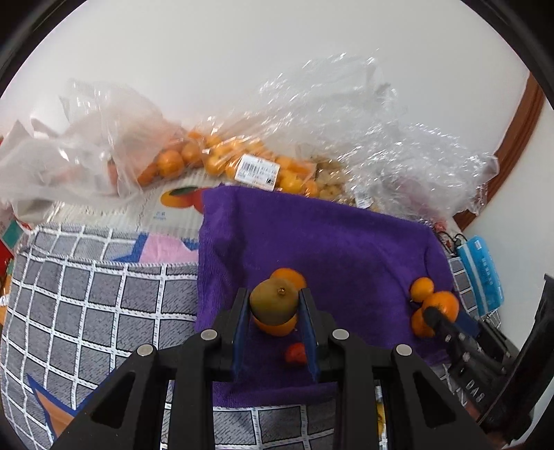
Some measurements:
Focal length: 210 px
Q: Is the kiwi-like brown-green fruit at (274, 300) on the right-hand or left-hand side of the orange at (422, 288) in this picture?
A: left
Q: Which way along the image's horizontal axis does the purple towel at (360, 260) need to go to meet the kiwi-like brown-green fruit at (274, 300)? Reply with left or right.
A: left
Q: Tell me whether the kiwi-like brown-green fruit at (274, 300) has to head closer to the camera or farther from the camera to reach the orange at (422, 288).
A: farther
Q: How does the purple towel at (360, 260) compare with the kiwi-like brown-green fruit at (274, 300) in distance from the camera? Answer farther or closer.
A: farther
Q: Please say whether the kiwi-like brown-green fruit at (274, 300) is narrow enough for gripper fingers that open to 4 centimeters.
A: Yes.
